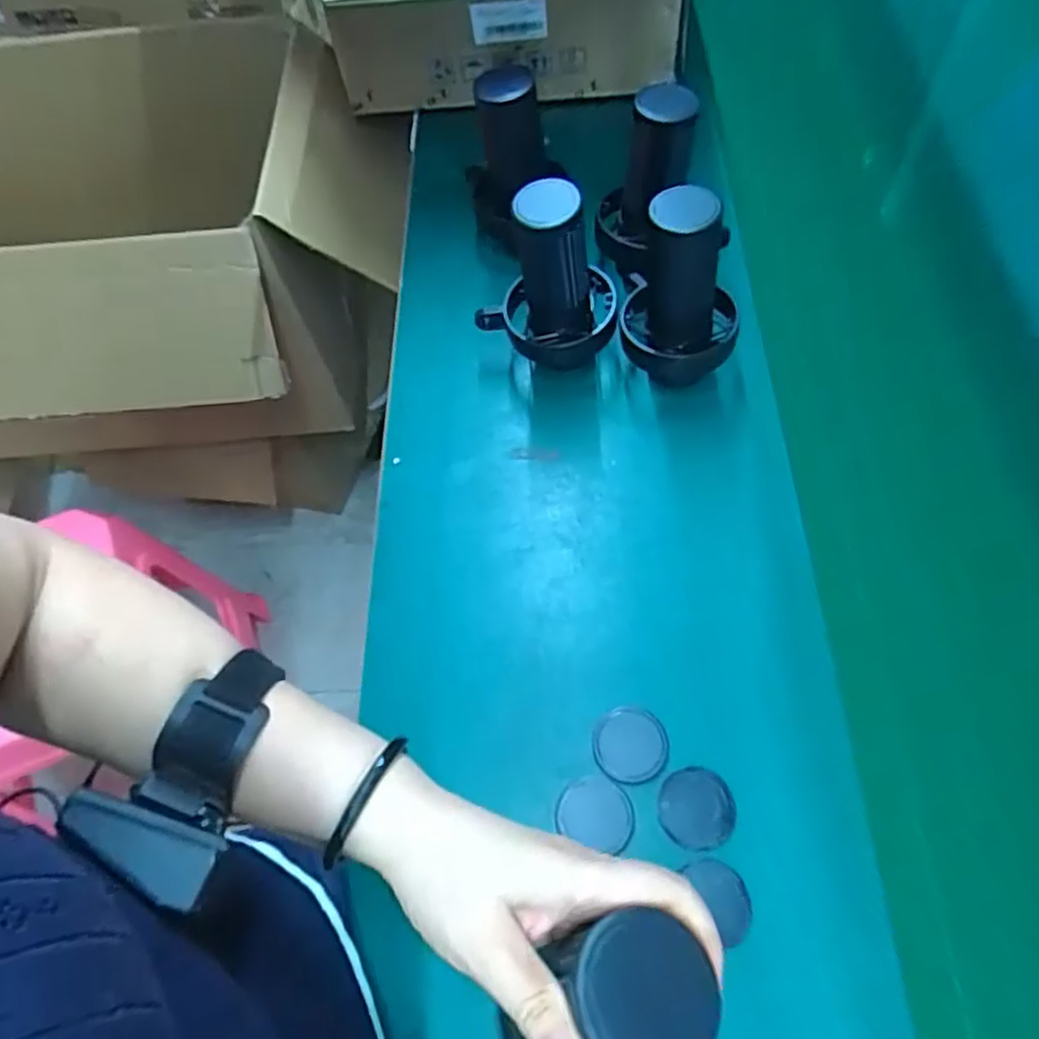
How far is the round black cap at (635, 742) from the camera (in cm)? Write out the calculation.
Opposite edges: (630, 707), (630, 786)
Real size ≈ 5.5 cm
Apparent size = 786 - 707 = 79 px
Focal length ≈ 740 px
Depth = focal length × real size / apparent size = 740 × 5.5 / 79 = 51.5 cm
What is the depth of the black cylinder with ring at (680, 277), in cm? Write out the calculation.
Opposite edges: (664, 189), (686, 386)
Real size ≈ 16.3 cm
Apparent size = √((686 - 664)² + (386 - 189)²) = 198 px
Depth = focal length × real size / apparent size = 740 × 16.3 / 198 = 60.9 cm
